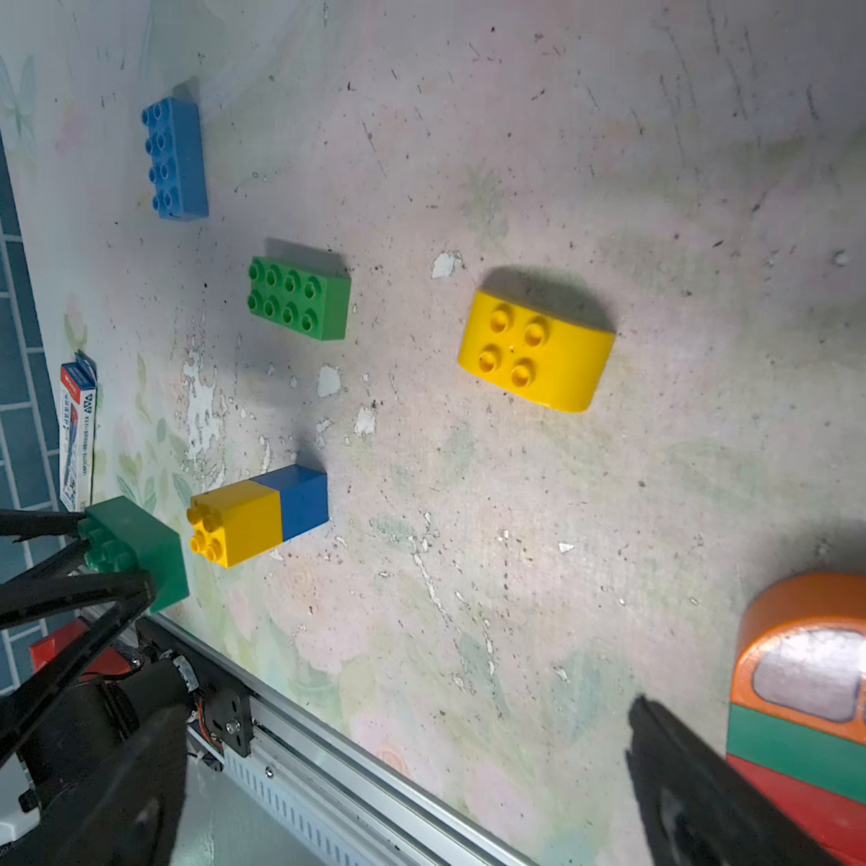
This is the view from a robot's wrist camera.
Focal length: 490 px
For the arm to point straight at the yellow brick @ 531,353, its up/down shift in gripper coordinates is 1.2 inches up.
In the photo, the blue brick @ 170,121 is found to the left of the gripper.
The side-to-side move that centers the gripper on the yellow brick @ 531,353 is 2.1 inches to the right.
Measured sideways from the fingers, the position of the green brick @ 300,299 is 2.2 inches to the left.
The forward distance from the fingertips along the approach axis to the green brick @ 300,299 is 8.5 inches.
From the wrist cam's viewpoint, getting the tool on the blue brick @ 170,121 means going up.
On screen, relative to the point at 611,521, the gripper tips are lower.
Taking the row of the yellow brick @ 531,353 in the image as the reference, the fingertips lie below it.
